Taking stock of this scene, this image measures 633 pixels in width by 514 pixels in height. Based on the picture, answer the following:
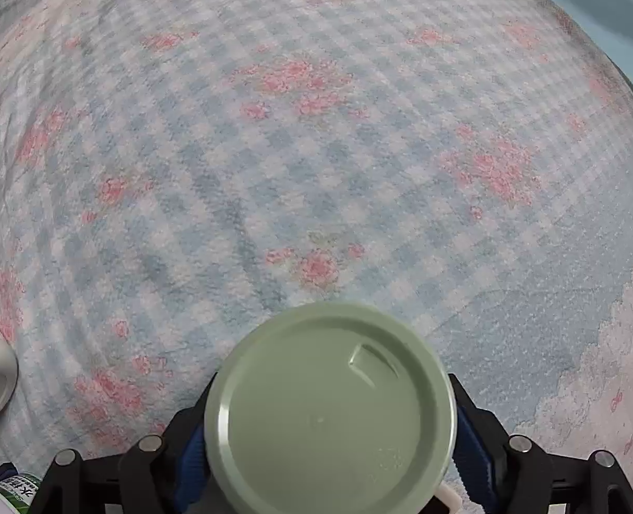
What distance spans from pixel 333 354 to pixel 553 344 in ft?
0.404

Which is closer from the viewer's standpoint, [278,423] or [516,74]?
[278,423]

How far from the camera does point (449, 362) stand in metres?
0.120

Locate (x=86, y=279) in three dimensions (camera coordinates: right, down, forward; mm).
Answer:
(-103, 6, 117)

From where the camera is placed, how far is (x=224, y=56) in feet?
0.472

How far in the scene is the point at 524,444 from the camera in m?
0.062

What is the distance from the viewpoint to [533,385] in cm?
12.0

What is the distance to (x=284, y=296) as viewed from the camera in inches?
4.81

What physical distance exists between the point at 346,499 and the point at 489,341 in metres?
0.095

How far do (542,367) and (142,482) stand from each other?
6.60 inches

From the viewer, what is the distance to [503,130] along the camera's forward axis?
0.147 m

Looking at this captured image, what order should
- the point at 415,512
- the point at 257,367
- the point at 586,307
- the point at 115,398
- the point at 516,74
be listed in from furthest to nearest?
the point at 516,74, the point at 586,307, the point at 115,398, the point at 257,367, the point at 415,512

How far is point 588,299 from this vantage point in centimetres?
13.1

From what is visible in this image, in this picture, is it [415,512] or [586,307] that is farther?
[586,307]

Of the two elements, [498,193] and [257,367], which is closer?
[257,367]

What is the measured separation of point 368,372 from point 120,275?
0.108 meters

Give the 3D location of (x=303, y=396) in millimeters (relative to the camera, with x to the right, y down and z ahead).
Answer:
(-4, 36, 78)

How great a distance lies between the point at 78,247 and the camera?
119 millimetres

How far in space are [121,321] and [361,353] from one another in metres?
0.100

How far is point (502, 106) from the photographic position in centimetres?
15.1

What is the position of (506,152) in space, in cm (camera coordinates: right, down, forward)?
(10.0, -5.9, 14.4)

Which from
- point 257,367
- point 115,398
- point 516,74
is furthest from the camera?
point 516,74

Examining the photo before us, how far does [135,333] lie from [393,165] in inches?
5.17
